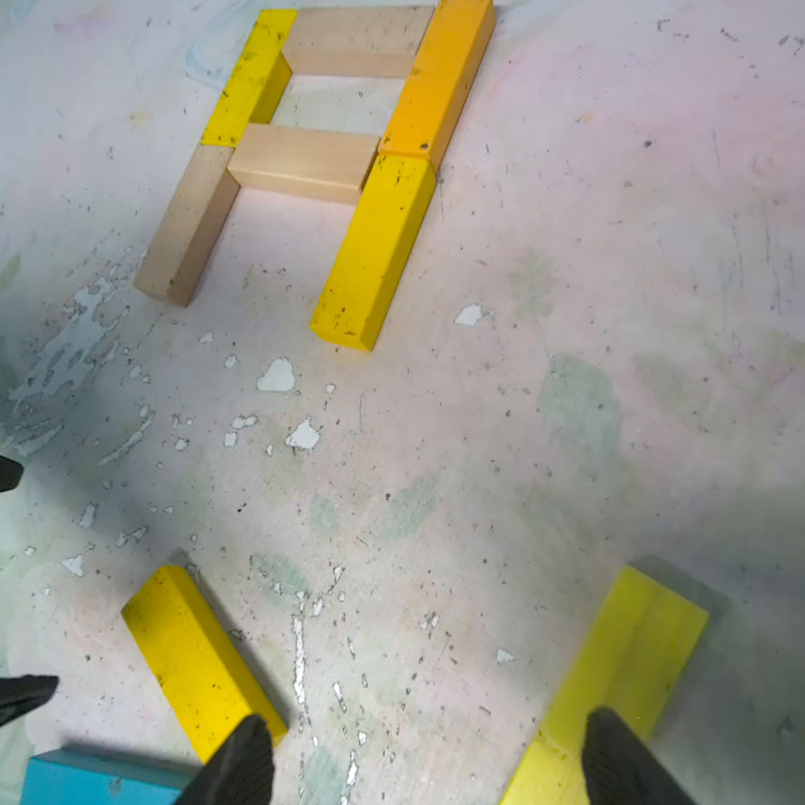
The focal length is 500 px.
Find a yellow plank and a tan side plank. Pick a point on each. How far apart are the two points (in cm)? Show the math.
Yellow plank: pixel (212, 688), depth ≈ 20.9 cm
Tan side plank: pixel (286, 159), depth ≈ 27.4 cm
Gap in the image plane ≈ 24.1 cm
Depth gap = 27.4 − 20.9 = 6.5 cm
Distance = √(gap in the image plane² + depth gap²) = √(24.1² + 6.5²) = 25.0 cm
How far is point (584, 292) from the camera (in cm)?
21.9
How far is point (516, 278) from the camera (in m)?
0.23
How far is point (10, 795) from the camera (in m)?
0.24
